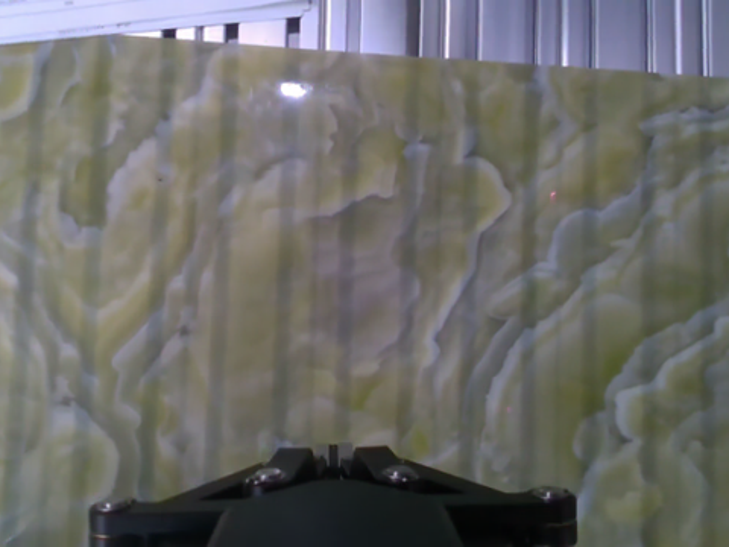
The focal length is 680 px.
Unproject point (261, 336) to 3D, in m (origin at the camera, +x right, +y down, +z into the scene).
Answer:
(-0.065, 0.040, 0.433)

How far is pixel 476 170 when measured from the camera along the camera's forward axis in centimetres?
45.4

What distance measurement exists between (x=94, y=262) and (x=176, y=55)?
142mm

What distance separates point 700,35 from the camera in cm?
47.8

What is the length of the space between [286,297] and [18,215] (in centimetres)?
17.4

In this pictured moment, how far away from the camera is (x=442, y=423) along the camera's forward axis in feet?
1.444

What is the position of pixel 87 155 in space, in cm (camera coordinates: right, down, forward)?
(-17.5, -7.4, 43.0)

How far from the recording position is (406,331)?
17.40 inches

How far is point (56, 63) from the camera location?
432mm

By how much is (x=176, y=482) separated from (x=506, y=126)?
0.311 metres

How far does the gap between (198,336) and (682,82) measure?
0.365m

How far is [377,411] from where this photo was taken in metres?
0.437

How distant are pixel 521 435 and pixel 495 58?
24.9 centimetres

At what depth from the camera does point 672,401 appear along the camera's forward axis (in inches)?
17.95

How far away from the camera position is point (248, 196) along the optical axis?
17.25 inches

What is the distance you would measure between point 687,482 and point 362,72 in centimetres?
34.0

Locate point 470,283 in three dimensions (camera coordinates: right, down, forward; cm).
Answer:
(6.9, 0.6, 44.8)

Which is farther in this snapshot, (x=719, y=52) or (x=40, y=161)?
(x=719, y=52)

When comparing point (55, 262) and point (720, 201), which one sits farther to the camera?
point (720, 201)

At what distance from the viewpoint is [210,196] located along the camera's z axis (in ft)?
1.430
